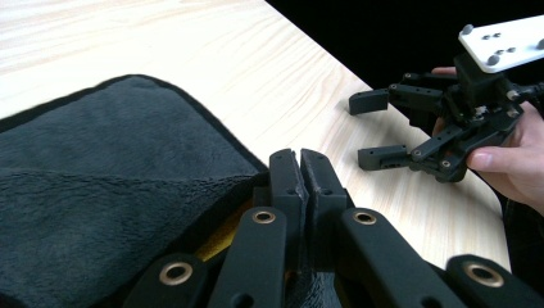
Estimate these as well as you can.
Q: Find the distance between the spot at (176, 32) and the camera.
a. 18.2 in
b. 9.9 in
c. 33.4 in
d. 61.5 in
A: b
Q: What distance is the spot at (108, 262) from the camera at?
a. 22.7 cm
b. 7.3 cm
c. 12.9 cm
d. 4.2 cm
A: c
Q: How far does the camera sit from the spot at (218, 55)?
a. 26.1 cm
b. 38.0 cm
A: a
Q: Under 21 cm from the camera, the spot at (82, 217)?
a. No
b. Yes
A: b
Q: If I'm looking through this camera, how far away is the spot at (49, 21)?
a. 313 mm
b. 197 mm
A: b
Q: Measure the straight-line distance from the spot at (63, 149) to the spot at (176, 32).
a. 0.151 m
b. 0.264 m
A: a
